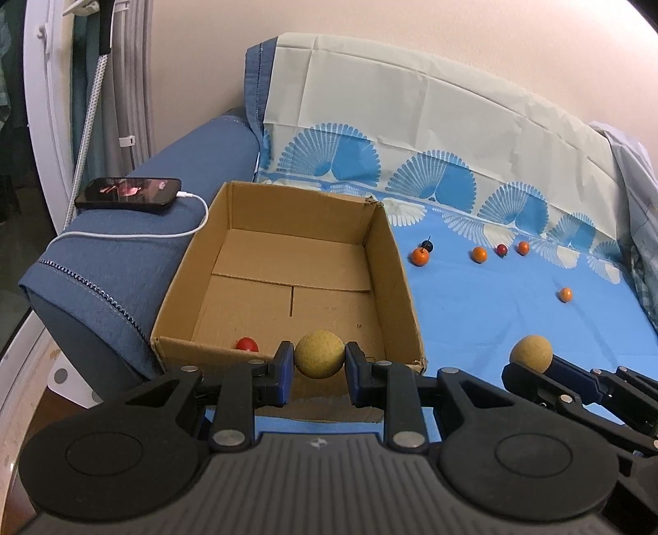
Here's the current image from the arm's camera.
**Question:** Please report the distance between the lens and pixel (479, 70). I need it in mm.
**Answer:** 626

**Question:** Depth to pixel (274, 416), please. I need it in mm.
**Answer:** 347

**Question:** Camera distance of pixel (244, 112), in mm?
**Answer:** 780

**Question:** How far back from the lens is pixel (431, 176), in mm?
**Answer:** 777

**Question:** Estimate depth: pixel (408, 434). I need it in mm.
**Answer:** 61

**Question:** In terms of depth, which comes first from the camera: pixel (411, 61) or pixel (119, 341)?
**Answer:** pixel (119, 341)

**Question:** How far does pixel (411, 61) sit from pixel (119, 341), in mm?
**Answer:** 844

